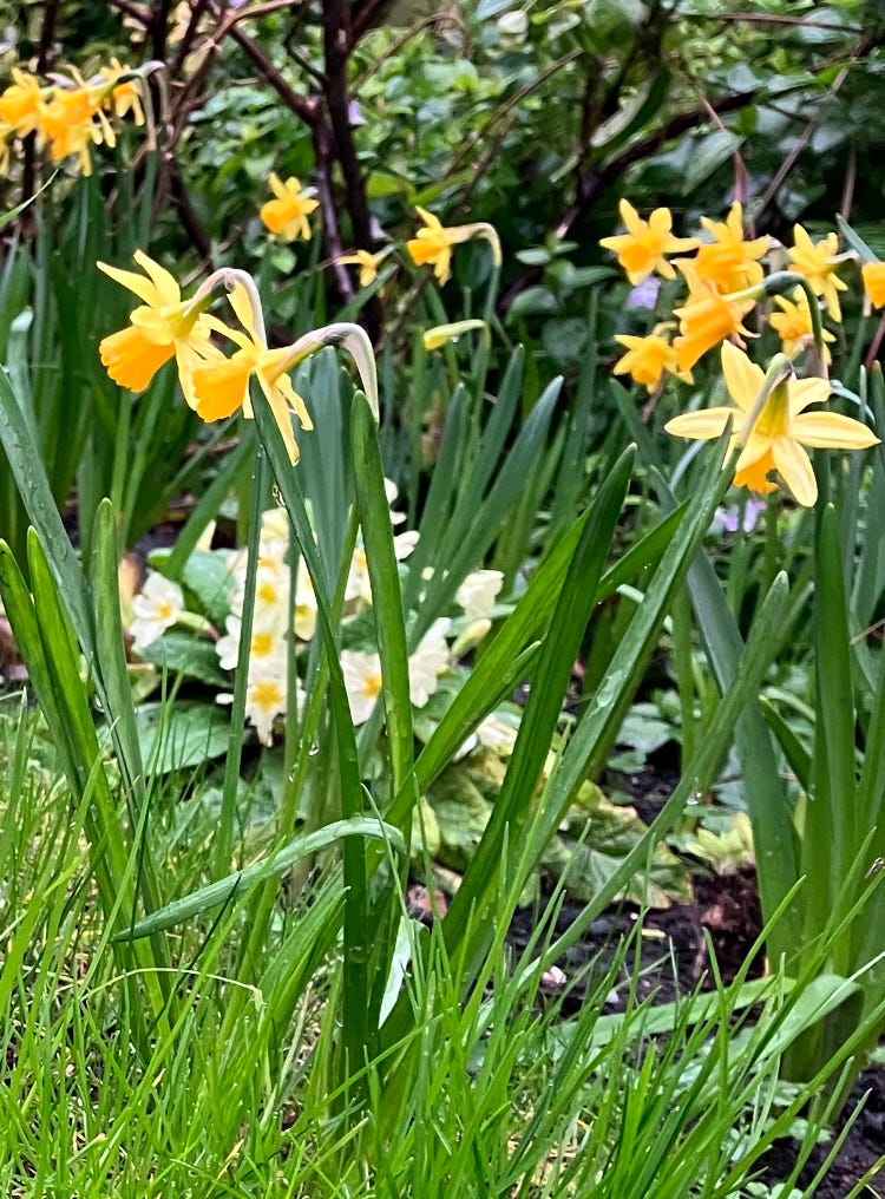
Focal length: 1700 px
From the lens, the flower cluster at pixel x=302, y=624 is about 720 millimetres away.
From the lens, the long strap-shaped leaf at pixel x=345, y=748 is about 452 millimetres away.
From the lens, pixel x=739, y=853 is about 699 millimetres away.
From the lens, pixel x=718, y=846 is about 700 millimetres away.
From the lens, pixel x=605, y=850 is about 714 millimetres away.
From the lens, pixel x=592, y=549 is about 444 millimetres away.
